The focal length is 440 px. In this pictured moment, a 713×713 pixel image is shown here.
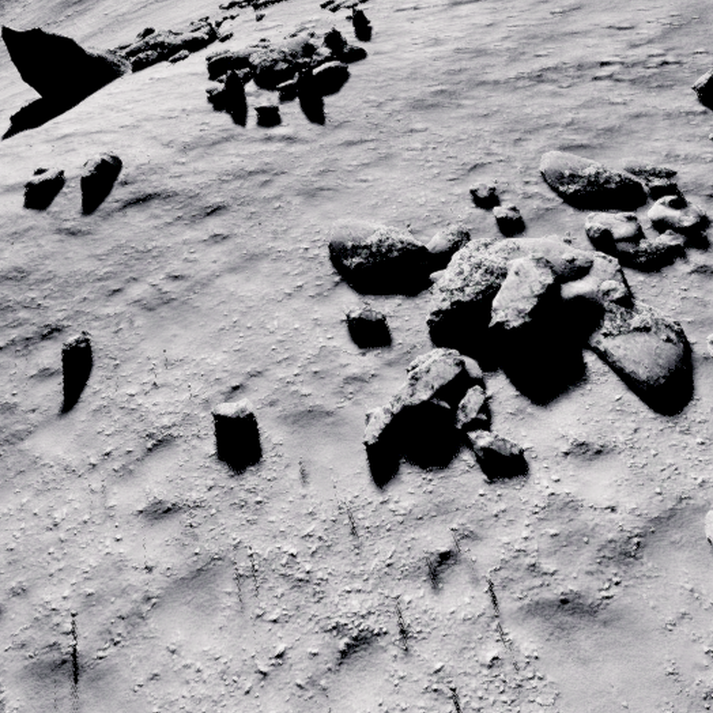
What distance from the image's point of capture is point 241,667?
4.88m

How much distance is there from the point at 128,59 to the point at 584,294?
72.3 ft

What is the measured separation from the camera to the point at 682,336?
6.39 metres

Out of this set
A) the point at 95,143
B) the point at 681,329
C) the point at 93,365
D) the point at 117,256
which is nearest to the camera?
the point at 681,329

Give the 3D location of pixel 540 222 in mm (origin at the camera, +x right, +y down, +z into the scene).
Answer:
(3631, -2599, 8454)

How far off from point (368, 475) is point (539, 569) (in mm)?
2400

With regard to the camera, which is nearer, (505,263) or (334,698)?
(334,698)

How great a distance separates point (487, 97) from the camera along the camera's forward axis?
11.6 m

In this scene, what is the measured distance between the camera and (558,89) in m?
11.3

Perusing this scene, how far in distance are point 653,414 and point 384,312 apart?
14.4 ft

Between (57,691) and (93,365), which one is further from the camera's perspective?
(93,365)

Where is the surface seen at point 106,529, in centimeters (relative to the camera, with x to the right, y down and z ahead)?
(-347, 245, 620)

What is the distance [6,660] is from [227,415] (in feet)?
12.8

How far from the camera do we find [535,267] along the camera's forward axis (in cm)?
715

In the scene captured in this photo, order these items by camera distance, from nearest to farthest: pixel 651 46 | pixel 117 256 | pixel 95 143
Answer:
pixel 117 256
pixel 651 46
pixel 95 143

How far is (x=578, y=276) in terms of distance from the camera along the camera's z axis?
7150 millimetres

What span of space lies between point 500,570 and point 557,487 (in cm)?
129

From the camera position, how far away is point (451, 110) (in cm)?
1143

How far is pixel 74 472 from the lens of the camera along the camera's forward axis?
272 inches

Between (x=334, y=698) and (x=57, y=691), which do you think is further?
(x=57, y=691)

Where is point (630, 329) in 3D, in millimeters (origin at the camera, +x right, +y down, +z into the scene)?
(4194, -391, 6426)

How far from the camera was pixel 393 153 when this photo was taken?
1065cm

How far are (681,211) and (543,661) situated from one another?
801cm
